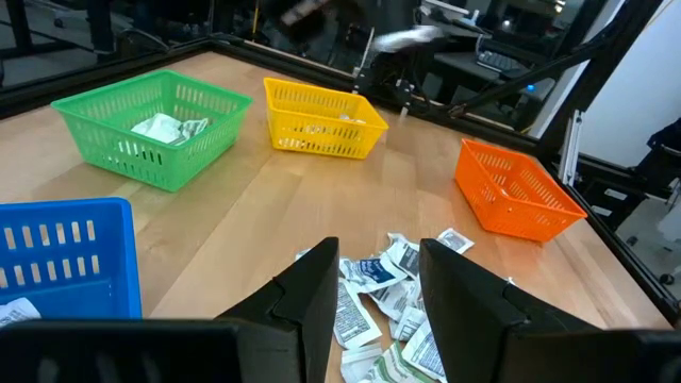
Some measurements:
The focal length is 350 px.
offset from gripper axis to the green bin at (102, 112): 23.9 centimeters to the left, 1.9 centimeters up
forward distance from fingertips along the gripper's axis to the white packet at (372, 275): 14.5 centimeters
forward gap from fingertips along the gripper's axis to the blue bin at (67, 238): 8.4 centimeters
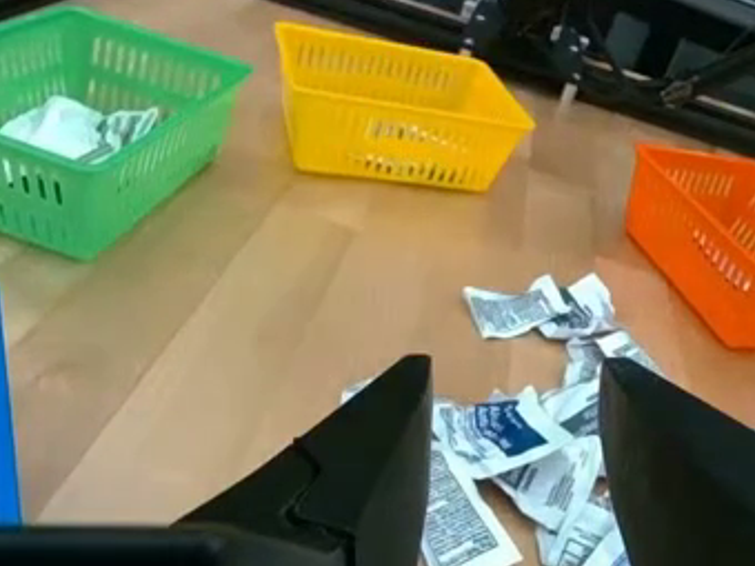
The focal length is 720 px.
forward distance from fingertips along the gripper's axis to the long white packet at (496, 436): 14.4 centimeters
